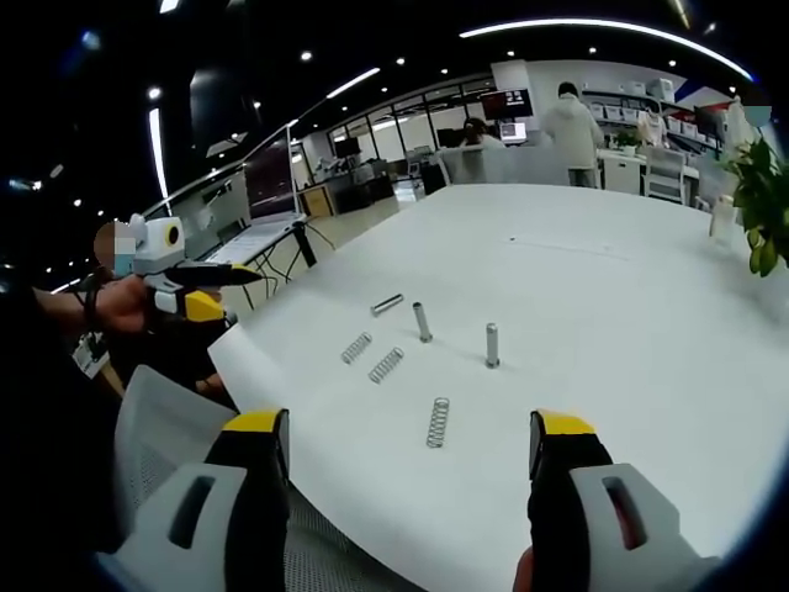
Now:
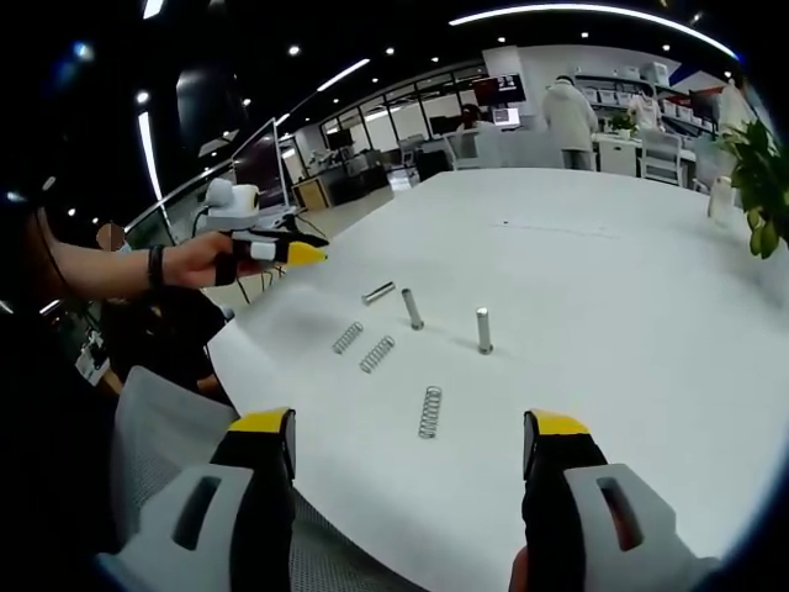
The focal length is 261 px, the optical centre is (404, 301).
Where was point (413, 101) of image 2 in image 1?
[421, 112]
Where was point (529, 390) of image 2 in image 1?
[534, 403]
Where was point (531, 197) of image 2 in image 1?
[538, 214]
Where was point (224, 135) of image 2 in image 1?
[233, 137]
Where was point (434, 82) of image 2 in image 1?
[442, 93]
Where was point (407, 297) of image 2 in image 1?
[418, 311]
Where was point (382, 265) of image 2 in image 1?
[391, 277]
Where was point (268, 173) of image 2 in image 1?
[276, 178]
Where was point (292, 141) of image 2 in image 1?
[300, 146]
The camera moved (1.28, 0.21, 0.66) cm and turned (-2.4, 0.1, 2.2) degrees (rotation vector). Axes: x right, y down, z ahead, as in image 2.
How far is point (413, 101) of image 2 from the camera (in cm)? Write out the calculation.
Match in image 1: (421, 112)
Lens distortion: too large to triangulate
Depth: about 460.6 cm
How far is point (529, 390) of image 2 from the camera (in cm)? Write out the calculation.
Match in image 1: (534, 403)
Lens distortion: too large to triangulate
Depth: about 22.5 cm
